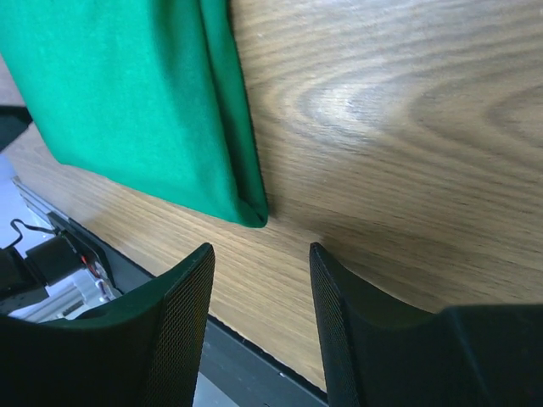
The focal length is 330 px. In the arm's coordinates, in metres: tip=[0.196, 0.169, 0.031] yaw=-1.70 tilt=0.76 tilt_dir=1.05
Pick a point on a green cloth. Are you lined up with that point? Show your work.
Green cloth: pixel (131, 85)
Where the gripper would land if lowered vertically: (286, 229)
Offset right in the image ~ -0.071 m
Offset up in the image ~ 0.061 m
Image right, in the arm's axes = (cos(yaw), sin(yaw)) = (cos(-1.70), sin(-1.70)) = (-0.129, -0.992)
Image up, in the arm's axes = (-sin(yaw), cos(yaw)) = (0.992, -0.129)
Move = offset right * image right + offset up * image up = -0.071 * (-0.129, -0.992) + 0.061 * (0.992, -0.129) = (0.070, 0.063) m
Goal = tip + move = (0.196, 0.169) + (0.070, 0.063) = (0.266, 0.232) m
Length of the move = sqrt(0.070**2 + 0.063**2) = 0.094 m
Lined up (within 0.02 m)? 0.094 >= 0.02, so no
